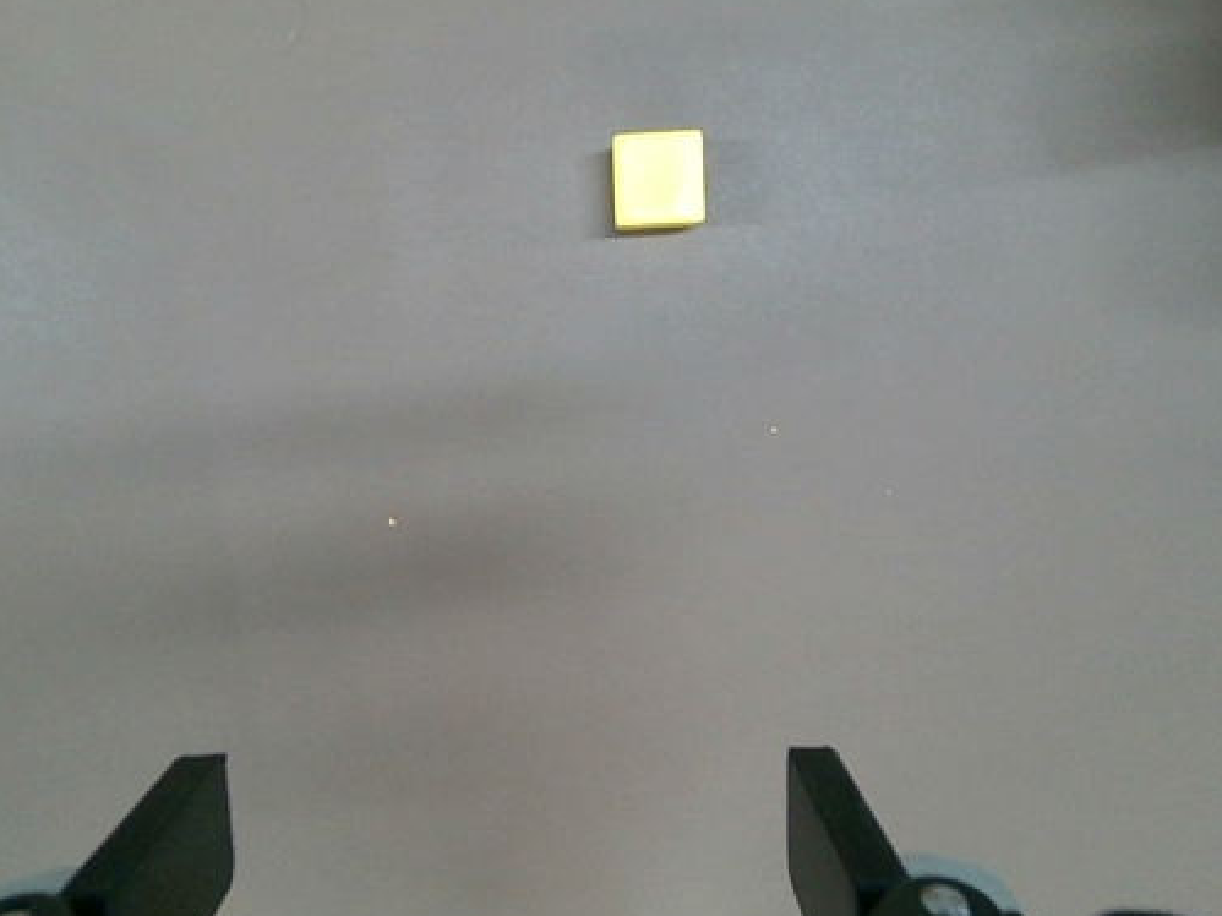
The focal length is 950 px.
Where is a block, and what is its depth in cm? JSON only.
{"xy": [655, 182], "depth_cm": 51.1}
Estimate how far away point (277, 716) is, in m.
0.613
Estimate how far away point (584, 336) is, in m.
0.569
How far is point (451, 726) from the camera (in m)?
0.609
